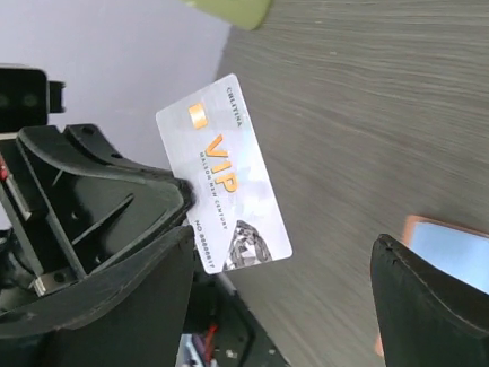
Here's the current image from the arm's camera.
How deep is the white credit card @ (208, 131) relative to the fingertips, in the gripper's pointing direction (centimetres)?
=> 7.6 cm
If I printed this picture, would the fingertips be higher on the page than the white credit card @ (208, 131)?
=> no
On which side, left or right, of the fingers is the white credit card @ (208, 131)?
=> left
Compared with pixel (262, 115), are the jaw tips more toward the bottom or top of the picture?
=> bottom
